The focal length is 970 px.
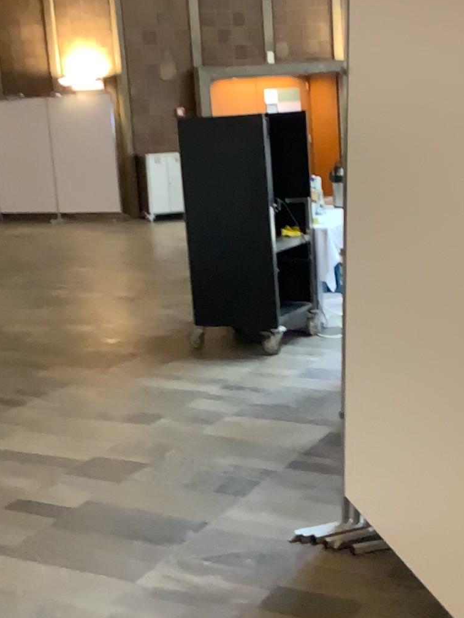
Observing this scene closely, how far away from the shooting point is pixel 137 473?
13.9ft

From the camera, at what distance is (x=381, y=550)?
3.32 meters

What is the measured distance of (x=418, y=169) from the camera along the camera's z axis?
107 inches

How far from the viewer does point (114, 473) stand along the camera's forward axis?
4.27 meters

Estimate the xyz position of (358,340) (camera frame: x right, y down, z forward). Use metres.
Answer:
(0.42, 0.10, 3.22)

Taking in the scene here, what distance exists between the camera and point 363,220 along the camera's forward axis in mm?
3074

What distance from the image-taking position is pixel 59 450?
4.59m

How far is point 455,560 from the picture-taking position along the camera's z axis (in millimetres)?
2761

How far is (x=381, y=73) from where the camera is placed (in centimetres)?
282

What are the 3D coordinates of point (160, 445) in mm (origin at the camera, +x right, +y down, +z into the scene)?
(-331, 636, 4576)

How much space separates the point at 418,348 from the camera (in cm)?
284

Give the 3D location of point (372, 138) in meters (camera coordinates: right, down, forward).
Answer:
(0.43, -0.52, 2.94)
